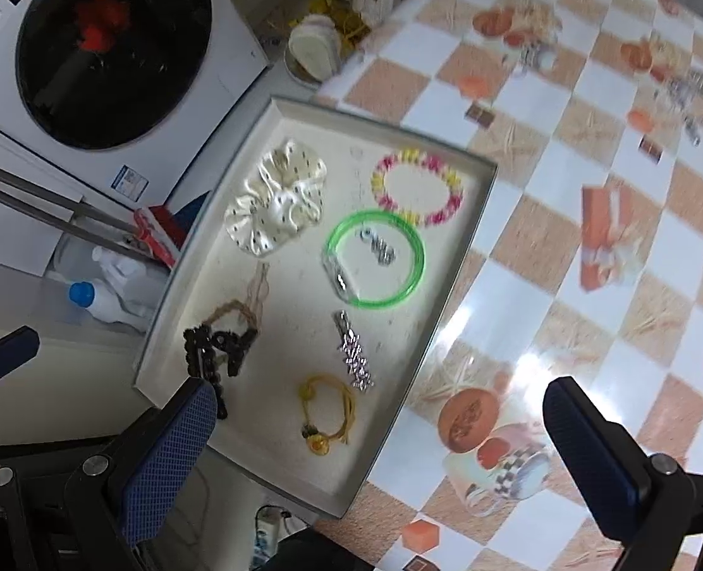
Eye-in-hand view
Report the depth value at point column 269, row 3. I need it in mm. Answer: 1098 mm
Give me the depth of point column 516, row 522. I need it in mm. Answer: 248 mm
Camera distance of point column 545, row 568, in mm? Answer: 231 mm
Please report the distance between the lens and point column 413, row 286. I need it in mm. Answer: 284 mm
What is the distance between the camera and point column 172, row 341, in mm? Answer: 331 mm
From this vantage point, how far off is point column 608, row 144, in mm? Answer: 289 mm
